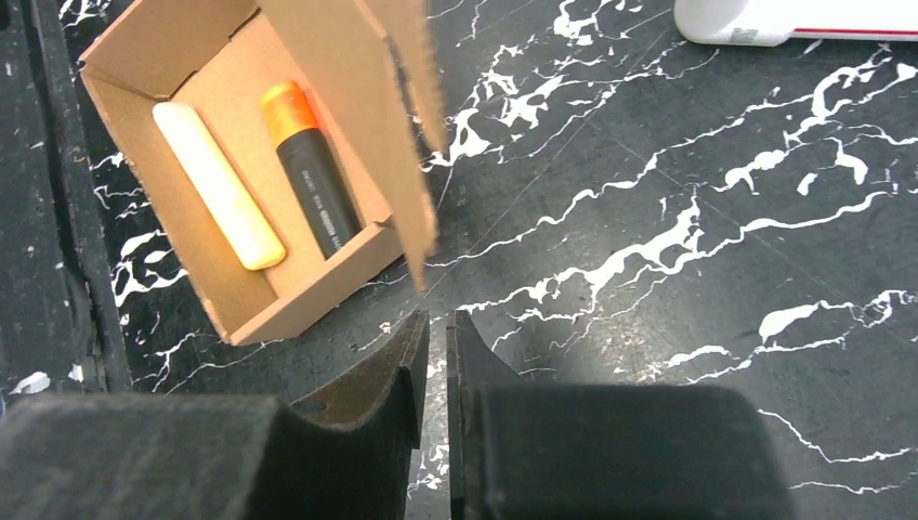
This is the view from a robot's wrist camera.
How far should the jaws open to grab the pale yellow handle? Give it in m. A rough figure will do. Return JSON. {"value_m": 0.02}
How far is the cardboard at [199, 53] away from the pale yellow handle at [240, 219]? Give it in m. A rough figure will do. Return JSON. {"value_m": 0.12}
